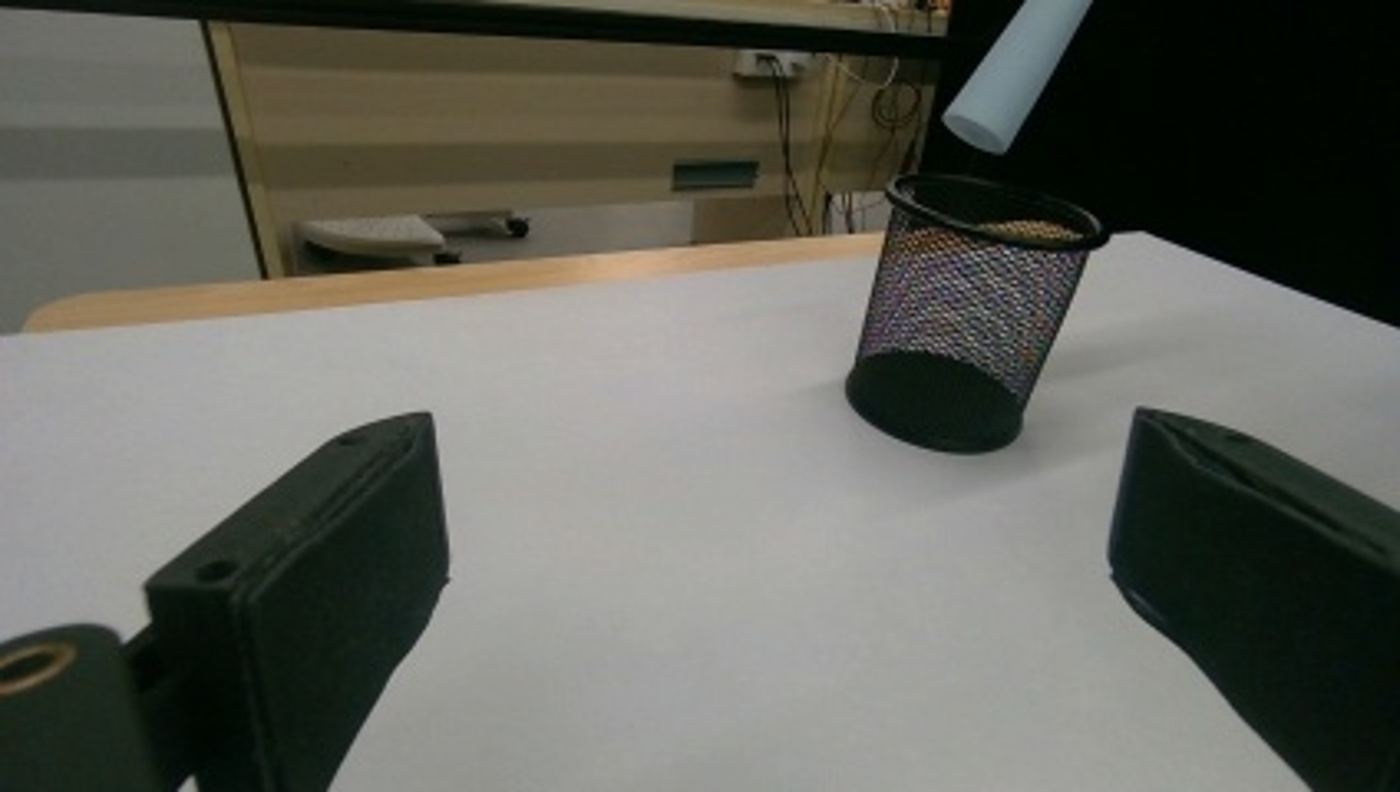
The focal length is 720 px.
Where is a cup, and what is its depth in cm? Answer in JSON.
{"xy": [988, 242], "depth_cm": 26.3}
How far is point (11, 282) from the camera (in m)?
1.079
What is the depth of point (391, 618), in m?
0.078
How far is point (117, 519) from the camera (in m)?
0.229
